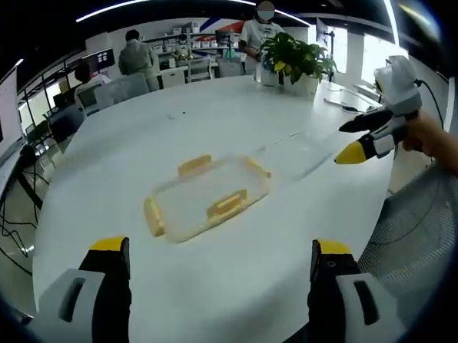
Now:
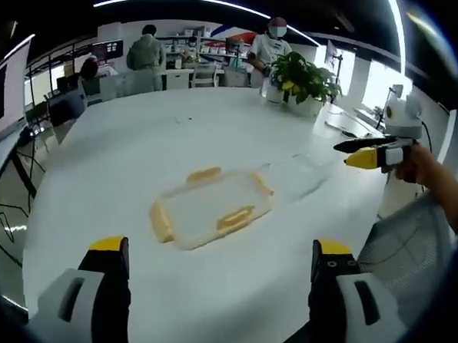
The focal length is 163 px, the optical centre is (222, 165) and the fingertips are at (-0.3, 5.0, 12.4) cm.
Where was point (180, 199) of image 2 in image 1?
[171, 192]
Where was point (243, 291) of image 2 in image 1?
[241, 284]
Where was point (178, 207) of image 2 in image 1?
[169, 200]
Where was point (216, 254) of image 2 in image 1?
[210, 244]
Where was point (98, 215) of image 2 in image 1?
[98, 217]
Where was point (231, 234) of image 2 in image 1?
[226, 221]
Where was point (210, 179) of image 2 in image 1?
[201, 168]
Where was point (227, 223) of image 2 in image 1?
[220, 210]
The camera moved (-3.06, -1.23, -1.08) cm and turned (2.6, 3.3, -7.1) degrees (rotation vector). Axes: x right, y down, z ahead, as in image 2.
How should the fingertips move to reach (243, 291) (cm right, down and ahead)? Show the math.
Same point in image 1: (241, 284)
Lens distortion: too large to triangulate
Depth by eye ≈ 14.9 cm
Right of the camera ≈ 2.4 cm
Down from the camera ≈ 15.1 cm
Offset = (right, down, depth) - fingertips = (2.4, 15.1, 14.9) - (-0.3, 5.0, 12.4) = (2.7, 10.1, 2.5) cm
Is that point where the fingertips would close? no
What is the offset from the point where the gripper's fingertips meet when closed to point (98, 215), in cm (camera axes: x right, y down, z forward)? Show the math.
Same point in image 1: (98, 217)
Lens distortion: too large to triangulate
Depth by eye ≈ 20.3 cm
Right of the camera ≈ -20.7 cm
Down from the camera ≈ 8.3 cm
Offset = (right, down, depth) - fingertips = (-20.7, 8.3, 20.3) - (-0.3, 5.0, 12.4) = (-20.4, 3.3, 7.9) cm
Is that point where the fingertips would close? no
